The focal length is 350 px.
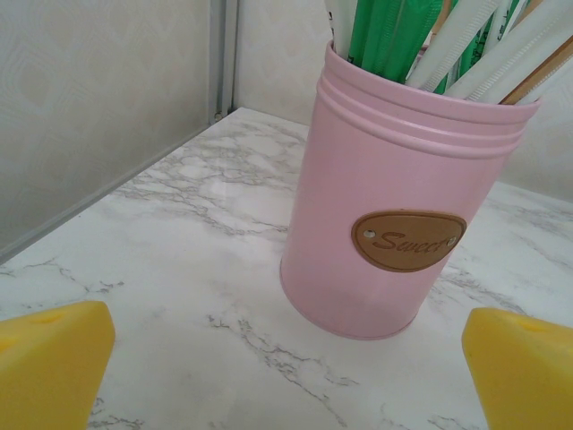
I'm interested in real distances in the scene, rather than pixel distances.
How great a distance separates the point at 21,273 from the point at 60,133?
130 mm

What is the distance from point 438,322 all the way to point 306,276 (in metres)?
0.105

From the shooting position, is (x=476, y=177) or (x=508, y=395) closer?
(x=508, y=395)

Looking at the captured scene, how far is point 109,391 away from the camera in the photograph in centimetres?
17.9

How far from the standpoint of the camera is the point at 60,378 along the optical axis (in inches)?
2.98

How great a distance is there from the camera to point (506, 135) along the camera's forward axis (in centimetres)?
14.3

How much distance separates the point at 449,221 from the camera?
0.168 m

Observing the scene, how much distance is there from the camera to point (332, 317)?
21.8cm

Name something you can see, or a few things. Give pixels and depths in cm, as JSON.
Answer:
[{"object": "pink tin", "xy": [393, 207], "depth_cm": 16.2}]

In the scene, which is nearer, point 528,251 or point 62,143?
point 62,143

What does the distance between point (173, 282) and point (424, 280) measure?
161 millimetres

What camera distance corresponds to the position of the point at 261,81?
1.678 feet

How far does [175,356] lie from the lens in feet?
0.650

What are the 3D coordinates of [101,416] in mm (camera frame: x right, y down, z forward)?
(-90, 99, 169)

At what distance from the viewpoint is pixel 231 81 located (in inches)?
20.08

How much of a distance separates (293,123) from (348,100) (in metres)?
0.344

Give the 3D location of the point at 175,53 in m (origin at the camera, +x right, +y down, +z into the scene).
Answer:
(-0.128, -0.185, 0.403)

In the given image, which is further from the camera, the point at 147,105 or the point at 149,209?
the point at 147,105
